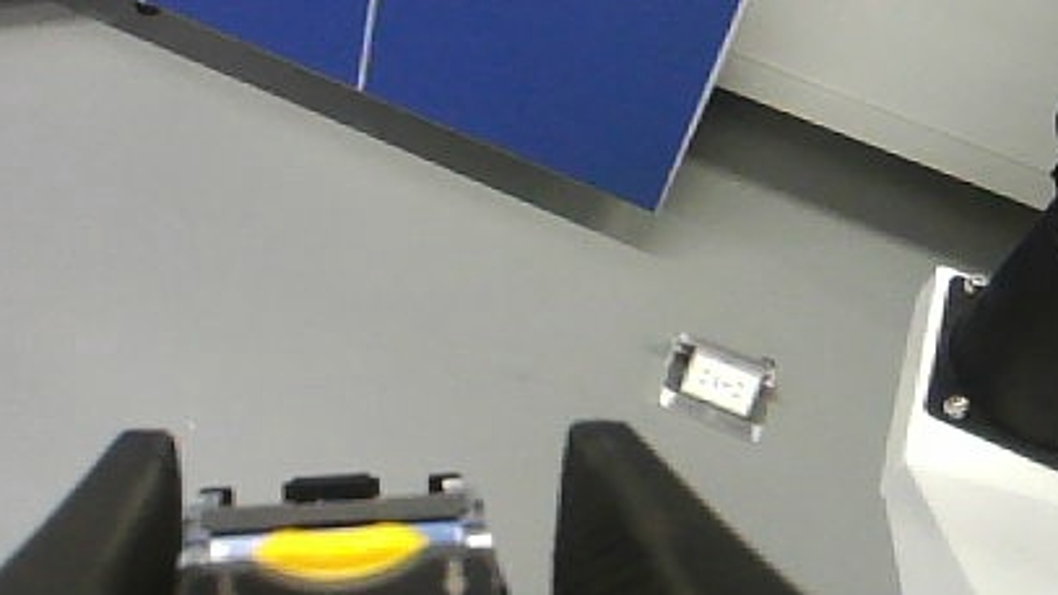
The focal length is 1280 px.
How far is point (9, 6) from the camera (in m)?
1.73
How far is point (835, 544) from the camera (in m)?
1.33
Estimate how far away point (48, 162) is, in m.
1.55
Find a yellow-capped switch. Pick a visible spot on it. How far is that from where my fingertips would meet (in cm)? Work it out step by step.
Where the fingertips would meet: pixel (381, 512), depth ≈ 12.0 cm
Yellow-capped switch: pixel (341, 554), depth ≈ 11.0 cm
Forward = object depth − fingertip depth = 11.0 − 12.0 = -1.0 cm
Right of the fingertips ≈ -0.3 cm
Down from the fingertips ≈ 0.1 cm
Distance = √(forward² + right² + down²) = √((-1.0)² + (-0.3)² + 0.1²) = 1.0 cm
